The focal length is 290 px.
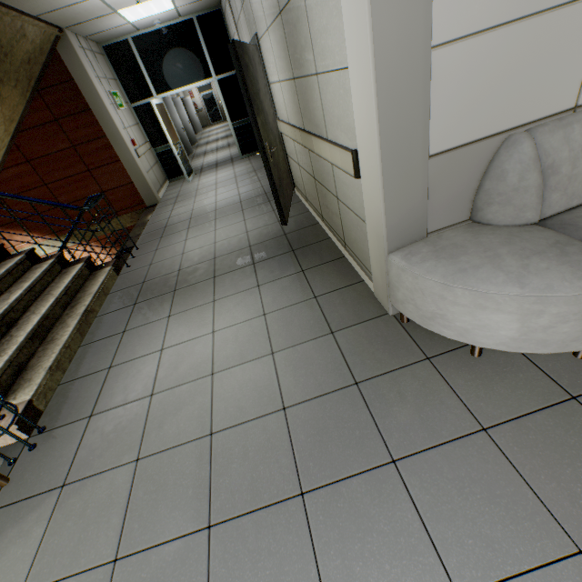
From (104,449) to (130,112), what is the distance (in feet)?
27.2

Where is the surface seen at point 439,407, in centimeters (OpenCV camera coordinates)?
(85, 66, 165)

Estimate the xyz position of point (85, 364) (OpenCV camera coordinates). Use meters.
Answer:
(-1.98, 0.71, 2.82)

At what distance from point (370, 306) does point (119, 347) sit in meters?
2.45

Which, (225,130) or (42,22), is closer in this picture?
(42,22)

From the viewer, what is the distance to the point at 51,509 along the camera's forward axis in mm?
1771

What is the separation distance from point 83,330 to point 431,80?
379cm

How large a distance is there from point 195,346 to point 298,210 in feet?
8.96

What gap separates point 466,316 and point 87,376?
3.08 m

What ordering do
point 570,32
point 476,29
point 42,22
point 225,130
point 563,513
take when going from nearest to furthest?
point 563,513
point 476,29
point 570,32
point 42,22
point 225,130

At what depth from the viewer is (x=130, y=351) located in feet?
9.17

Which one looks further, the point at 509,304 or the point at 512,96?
the point at 512,96

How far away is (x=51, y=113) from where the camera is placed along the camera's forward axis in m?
5.81

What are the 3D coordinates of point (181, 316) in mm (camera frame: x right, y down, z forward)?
(-1147, 262, 3045)

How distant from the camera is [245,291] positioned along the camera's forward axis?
3.10m

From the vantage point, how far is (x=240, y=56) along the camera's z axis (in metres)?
3.03

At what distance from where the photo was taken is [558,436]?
1.41 meters

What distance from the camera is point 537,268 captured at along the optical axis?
1440 mm

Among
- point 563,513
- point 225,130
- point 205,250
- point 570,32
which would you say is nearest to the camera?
point 563,513

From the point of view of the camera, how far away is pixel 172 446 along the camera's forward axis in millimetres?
1896

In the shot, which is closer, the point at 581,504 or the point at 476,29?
the point at 581,504

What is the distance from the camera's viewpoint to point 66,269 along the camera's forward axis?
13.2ft

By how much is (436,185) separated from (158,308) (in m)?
2.93
